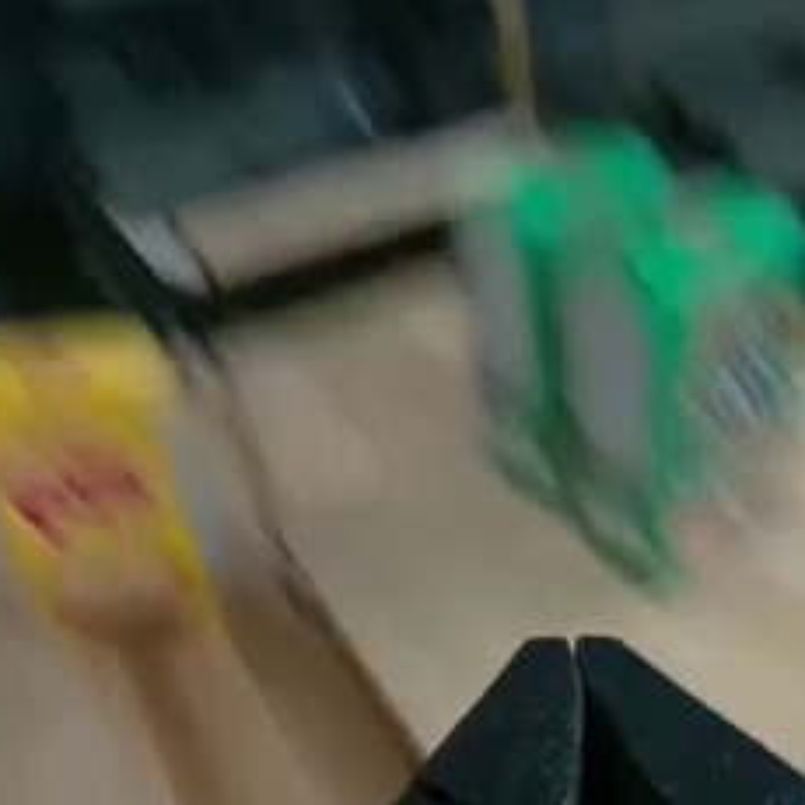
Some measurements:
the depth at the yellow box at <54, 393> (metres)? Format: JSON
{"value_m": 0.419}
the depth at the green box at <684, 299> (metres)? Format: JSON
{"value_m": 0.346}
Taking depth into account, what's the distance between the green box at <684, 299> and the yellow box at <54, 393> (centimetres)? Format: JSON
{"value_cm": 23.1}
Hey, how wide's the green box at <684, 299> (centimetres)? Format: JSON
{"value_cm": 8.4}
